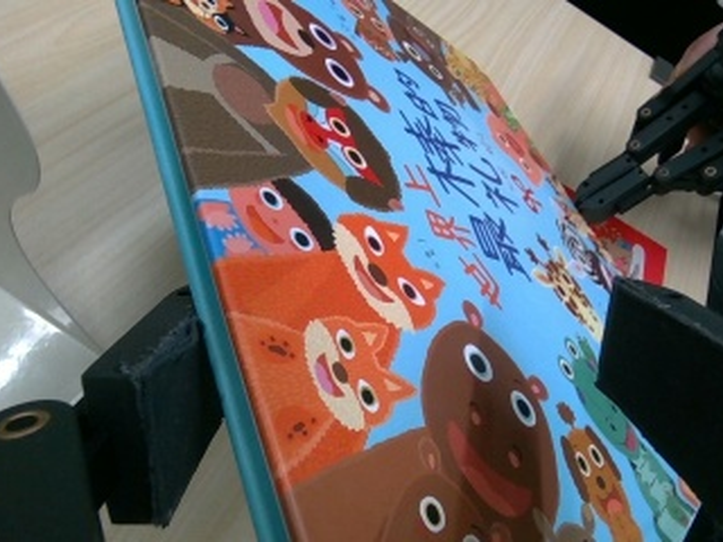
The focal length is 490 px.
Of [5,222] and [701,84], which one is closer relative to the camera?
[5,222]

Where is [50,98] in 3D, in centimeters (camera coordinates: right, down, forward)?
(-16.2, -9.0, 26.0)

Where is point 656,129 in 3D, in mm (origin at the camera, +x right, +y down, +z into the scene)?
(172, -82, 278)

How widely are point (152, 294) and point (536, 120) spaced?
11.92 inches

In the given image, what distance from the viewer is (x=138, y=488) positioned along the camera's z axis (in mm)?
66

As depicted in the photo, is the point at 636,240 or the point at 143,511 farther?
the point at 636,240

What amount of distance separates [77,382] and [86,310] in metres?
0.032

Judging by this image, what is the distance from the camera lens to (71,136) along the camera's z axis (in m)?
0.252

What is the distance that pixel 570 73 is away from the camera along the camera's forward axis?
423 millimetres

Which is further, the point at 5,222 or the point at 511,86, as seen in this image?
the point at 511,86

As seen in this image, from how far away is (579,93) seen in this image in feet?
1.355

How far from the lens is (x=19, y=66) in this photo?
0.264 metres

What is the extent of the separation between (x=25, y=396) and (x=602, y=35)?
1.788ft

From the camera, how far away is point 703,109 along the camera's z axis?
10.79 inches

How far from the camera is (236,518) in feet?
0.625

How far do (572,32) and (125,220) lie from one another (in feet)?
1.436

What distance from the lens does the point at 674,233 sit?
1.166ft

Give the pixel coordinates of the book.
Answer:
[405, 281]
